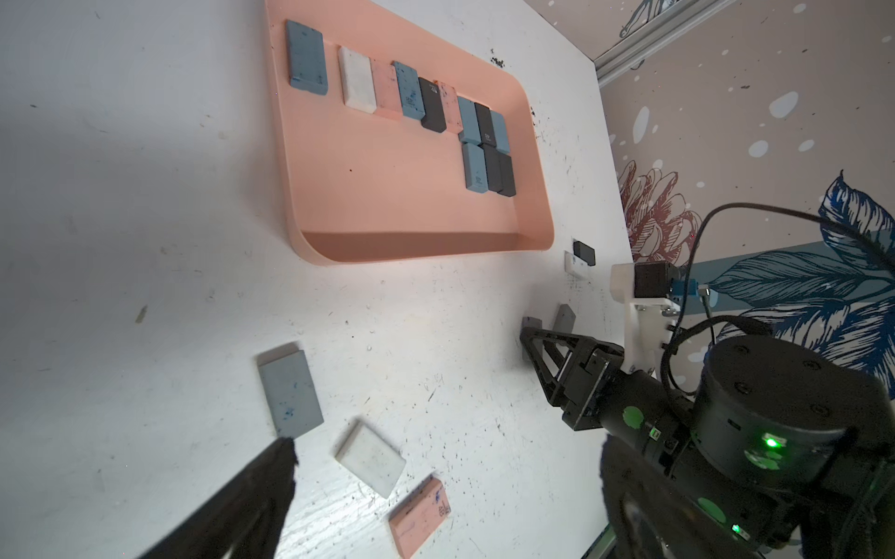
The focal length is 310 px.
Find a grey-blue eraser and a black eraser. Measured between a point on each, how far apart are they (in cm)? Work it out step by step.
Grey-blue eraser: pixel (291, 391), depth ≈ 18.5 cm
Black eraser: pixel (583, 253), depth ≈ 45.1 cm
Offset across the image ≈ 30.3 cm
Depth offset = 45.1 - 18.5 = 26.6 cm
Straight-line distance = √(offset across the image² + depth offset²) = √(30.3² + 26.6²) = 40.3 cm
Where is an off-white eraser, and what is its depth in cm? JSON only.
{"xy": [371, 457], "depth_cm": 20.9}
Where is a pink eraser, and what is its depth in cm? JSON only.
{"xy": [418, 515], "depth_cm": 22.3}
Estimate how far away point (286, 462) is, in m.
0.091
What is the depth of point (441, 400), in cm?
26.4
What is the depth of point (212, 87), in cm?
19.4
